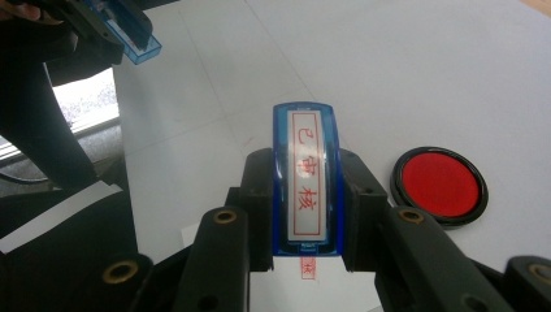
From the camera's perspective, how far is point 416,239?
6.2 cm

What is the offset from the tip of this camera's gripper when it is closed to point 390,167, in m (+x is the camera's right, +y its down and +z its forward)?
(0.092, 0.003, 0.133)

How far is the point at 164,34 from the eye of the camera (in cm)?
38.0

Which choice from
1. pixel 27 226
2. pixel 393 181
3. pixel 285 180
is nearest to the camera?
pixel 285 180

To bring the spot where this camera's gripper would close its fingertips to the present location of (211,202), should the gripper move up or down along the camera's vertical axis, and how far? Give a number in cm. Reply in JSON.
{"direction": "down", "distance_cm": 3.4}

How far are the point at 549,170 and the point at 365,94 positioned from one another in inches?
6.44

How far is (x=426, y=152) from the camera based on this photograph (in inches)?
9.26

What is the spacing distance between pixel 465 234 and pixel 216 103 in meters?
0.26

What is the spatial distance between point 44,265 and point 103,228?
5.1 cm

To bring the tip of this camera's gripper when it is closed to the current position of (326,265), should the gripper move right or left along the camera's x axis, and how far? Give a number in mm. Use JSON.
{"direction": "right", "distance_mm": 29}

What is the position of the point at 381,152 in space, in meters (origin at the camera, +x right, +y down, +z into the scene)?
(0.096, -0.002, 0.254)

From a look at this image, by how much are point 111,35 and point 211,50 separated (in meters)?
0.18

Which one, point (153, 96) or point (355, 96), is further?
point (153, 96)

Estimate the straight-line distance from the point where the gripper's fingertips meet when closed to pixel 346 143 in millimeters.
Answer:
161

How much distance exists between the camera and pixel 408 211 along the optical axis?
7.3 cm

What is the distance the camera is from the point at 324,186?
0.09 m

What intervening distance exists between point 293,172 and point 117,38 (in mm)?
167

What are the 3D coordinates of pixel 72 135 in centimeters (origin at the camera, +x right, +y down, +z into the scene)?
(-29.7, -2.9, 41.1)

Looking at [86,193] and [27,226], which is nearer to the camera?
[27,226]

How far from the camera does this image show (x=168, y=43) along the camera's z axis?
14.50 inches

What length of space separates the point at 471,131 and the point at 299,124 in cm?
23.8

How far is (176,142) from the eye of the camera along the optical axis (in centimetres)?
28.2

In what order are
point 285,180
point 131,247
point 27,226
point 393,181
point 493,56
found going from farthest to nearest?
1. point 493,56
2. point 27,226
3. point 131,247
4. point 393,181
5. point 285,180

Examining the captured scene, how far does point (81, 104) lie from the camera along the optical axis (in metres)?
1.33

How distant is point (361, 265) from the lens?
7.9 cm

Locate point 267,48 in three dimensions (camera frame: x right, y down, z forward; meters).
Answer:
(-0.010, -0.131, 0.346)

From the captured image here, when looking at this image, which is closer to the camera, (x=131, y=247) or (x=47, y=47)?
(x=131, y=247)
